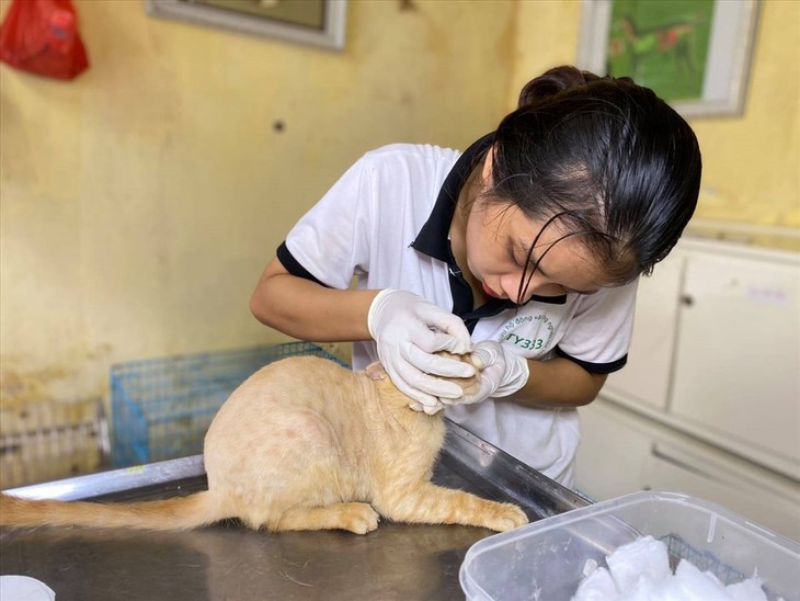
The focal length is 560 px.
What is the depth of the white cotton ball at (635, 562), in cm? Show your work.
Edge pixels: (611, 577), (668, 554)
Real size ≈ 7.3 cm
Apparent size = sqrt((668 - 611)^2 + (577 - 554)^2) = 61 px
Depth = focal length * real size / apparent size = 560 * 7.3 / 61 = 67.0 cm
